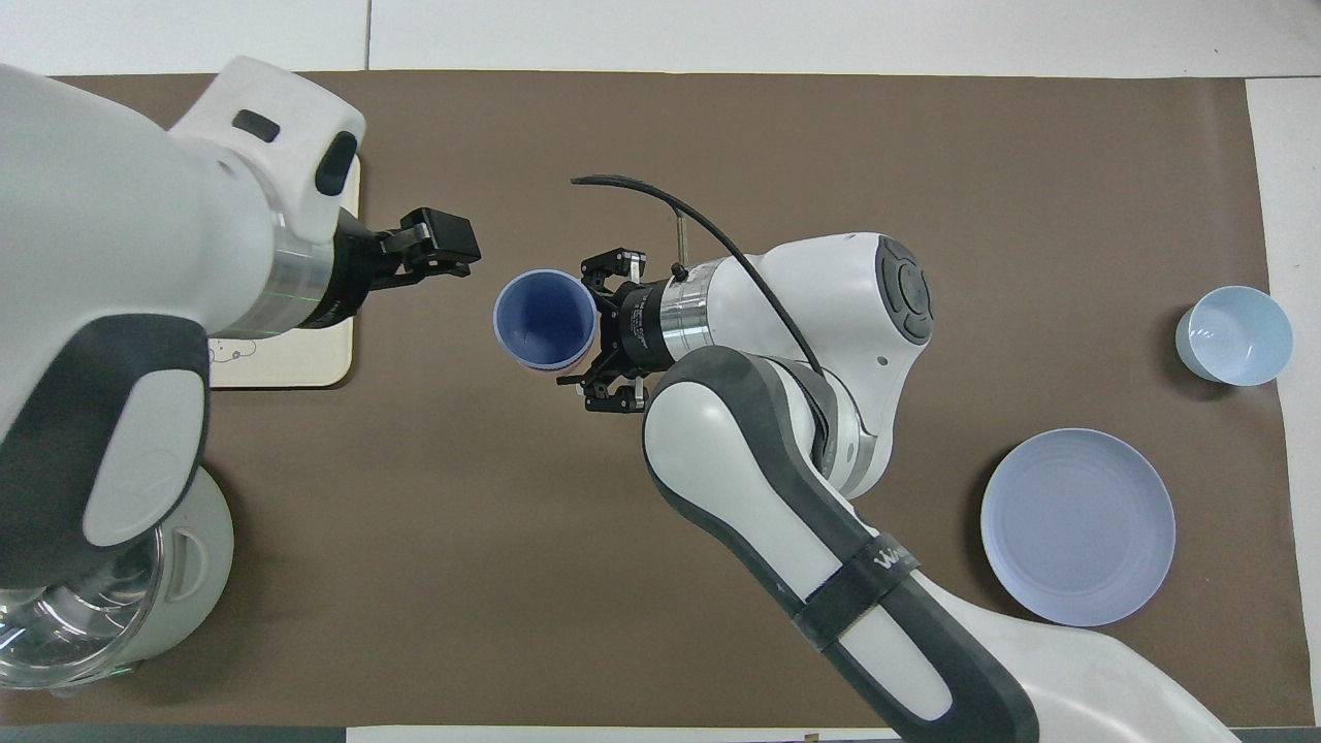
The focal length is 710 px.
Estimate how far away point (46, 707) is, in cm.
80.4
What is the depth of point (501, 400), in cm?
85.1
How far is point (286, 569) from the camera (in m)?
0.82
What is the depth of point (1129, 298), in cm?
87.4
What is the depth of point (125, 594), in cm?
69.7
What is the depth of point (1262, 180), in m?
0.88
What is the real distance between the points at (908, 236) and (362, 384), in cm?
69.3
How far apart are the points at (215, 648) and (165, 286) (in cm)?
75.2
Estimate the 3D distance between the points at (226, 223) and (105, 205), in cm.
4.5
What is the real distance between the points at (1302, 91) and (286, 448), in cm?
133.8
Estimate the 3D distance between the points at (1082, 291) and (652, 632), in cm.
66.7
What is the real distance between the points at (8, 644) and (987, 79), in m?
1.28
